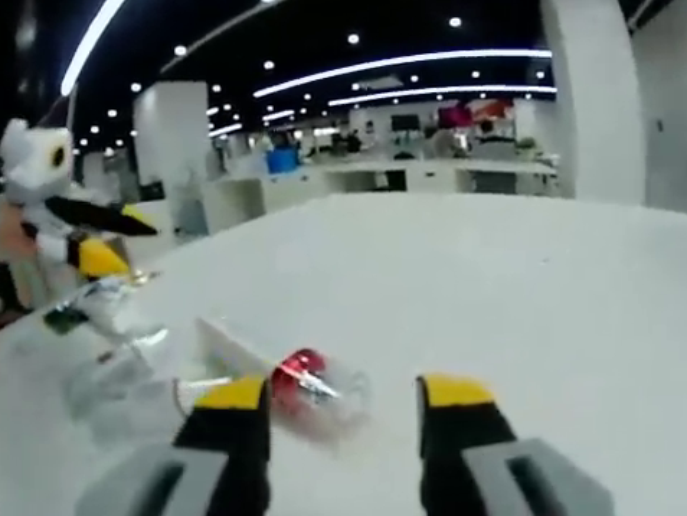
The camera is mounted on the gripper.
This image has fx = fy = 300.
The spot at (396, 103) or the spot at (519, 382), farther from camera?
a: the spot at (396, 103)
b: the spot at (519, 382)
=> a: the spot at (396, 103)
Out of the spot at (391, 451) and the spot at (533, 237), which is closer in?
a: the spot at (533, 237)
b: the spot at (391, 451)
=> b: the spot at (391, 451)
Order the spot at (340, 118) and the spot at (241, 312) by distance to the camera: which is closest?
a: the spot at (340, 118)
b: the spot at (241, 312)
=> b: the spot at (241, 312)
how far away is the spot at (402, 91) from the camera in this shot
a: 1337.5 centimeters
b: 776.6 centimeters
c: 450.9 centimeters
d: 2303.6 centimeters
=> c: 450.9 centimeters
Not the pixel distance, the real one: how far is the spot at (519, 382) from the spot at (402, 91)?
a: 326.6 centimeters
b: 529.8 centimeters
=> b: 529.8 centimeters
